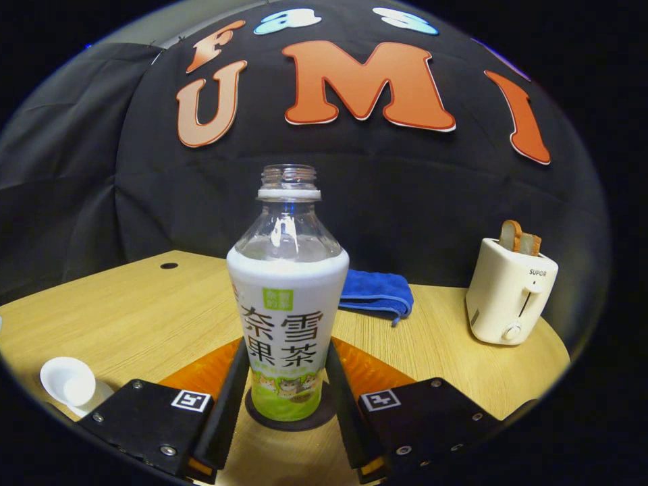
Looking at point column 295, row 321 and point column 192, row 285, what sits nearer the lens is point column 295, row 321.
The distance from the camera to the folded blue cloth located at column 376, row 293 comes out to 14 inches.
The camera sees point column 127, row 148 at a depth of 22 inches.
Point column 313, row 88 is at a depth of 14 inches.
